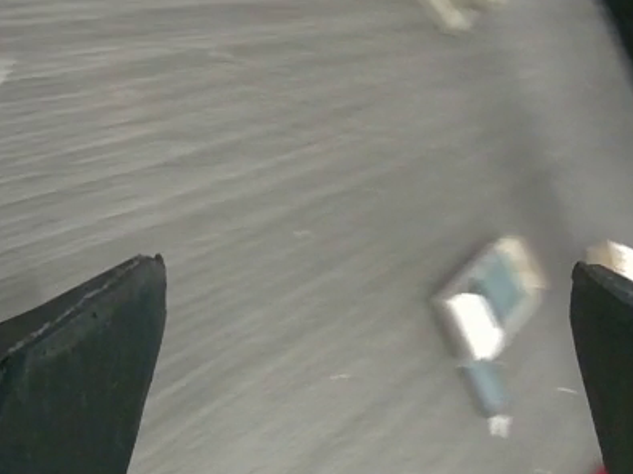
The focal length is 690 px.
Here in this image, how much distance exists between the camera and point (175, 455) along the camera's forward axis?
20.8cm

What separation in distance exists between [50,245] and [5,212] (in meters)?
0.014

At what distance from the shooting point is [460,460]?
0.941 feet

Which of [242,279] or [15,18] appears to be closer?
[15,18]

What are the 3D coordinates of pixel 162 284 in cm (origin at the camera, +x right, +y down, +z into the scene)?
(-3.3, 1.0, 15.8)

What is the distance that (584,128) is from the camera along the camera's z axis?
443 millimetres

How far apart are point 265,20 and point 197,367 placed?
0.138 metres

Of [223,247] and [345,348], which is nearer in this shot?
[223,247]

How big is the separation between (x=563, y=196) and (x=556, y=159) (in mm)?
23

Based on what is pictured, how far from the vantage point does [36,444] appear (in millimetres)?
99

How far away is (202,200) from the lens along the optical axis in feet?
0.767

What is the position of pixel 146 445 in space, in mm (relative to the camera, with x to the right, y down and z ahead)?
(-47, 58, 203)

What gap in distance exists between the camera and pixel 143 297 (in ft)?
0.463

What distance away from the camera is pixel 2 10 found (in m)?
0.203

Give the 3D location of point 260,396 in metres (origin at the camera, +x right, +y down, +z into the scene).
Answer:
(-0.017, 0.051, 0.232)

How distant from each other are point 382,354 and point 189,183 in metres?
0.100

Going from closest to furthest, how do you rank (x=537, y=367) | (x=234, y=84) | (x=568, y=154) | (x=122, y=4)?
(x=122, y=4)
(x=234, y=84)
(x=537, y=367)
(x=568, y=154)

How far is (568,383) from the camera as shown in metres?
0.355

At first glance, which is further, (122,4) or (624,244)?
(624,244)

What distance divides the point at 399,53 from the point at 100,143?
6.48 inches

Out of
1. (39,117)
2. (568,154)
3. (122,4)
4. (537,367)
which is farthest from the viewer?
(568,154)

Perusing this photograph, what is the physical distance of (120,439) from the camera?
131 mm

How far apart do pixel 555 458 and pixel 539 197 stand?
5.46 inches
